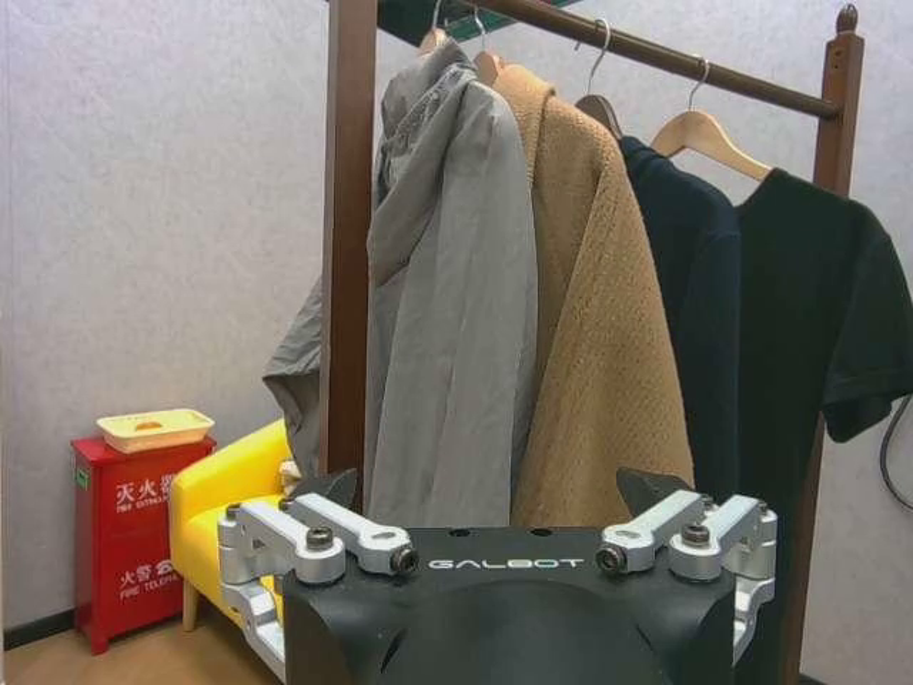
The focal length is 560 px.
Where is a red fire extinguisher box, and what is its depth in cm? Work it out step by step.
Position in the image: (129, 584)
Edges: (144, 453), (144, 625)
Apparent span = 625 - 453 = 172 px
True span ≈ 54.2 cm
Depth = focal length * true span / apparent span = 560 * 54.2 / 172 = 176.5 cm
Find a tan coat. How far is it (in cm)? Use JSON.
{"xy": [609, 413], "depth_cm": 38.9}
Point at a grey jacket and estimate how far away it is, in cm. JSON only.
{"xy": [451, 239], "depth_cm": 42.1}
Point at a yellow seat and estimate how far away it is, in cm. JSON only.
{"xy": [243, 471], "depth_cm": 179.6}
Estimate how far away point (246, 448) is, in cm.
182.4
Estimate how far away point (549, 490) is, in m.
0.385
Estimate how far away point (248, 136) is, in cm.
199.5
